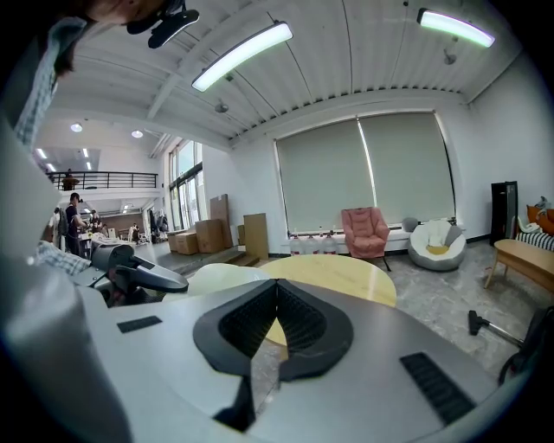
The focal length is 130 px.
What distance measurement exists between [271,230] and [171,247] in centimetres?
269.3

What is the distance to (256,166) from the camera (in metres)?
2.711

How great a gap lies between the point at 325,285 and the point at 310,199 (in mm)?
2151

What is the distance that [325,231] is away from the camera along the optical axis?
2.325m

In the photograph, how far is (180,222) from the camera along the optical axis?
4954 mm

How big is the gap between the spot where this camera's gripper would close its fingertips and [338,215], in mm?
2364

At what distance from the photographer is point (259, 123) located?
2456 mm

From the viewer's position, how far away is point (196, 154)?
13.658ft

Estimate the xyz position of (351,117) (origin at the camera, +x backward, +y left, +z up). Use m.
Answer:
(-1.851, -1.355, 1.832)

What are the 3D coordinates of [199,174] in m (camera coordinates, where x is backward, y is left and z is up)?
(-4.160, 2.781, 1.549)

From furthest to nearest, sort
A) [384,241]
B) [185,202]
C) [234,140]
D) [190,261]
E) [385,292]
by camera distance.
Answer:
[185,202]
[234,140]
[190,261]
[384,241]
[385,292]

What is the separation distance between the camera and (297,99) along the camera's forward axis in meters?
1.814

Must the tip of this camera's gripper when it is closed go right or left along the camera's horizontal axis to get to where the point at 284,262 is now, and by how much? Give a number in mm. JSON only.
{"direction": "right", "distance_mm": 43}

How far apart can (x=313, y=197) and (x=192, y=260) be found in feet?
8.466

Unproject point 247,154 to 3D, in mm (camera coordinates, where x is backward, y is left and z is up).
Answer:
(-2793, 694, 1450)

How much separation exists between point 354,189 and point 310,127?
147.6 centimetres

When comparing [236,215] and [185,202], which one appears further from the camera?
[185,202]

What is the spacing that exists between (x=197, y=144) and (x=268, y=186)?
12.583 ft

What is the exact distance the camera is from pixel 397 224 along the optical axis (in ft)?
5.732

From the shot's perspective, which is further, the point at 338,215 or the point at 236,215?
the point at 236,215

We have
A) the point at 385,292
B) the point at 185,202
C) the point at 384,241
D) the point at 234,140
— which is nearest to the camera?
the point at 385,292

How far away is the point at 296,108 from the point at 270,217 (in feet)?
7.333

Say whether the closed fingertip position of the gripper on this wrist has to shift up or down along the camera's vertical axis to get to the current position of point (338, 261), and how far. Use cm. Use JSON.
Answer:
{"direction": "down", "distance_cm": 16.0}

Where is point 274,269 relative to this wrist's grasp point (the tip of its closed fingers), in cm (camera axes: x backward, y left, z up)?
(-48.8, 0.5, -19.3)

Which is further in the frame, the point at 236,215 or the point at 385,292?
the point at 236,215

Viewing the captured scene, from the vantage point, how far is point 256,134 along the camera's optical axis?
2.549 m

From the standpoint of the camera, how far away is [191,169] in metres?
4.251
